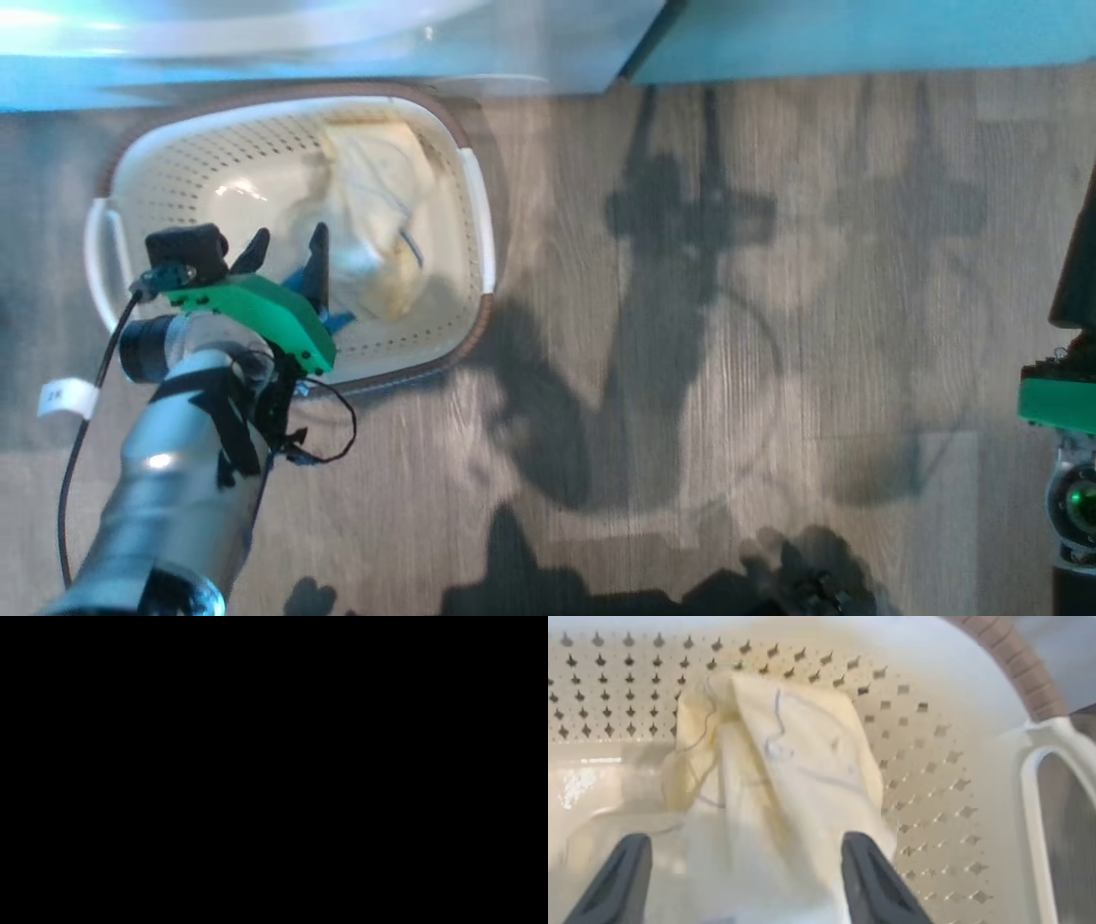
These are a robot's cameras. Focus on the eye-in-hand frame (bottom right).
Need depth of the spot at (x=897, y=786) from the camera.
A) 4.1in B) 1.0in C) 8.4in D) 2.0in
C
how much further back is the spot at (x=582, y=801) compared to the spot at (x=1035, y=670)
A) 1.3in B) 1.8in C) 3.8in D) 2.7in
C
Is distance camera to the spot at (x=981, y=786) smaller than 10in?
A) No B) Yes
B
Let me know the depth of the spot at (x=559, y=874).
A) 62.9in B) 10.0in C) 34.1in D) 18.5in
B
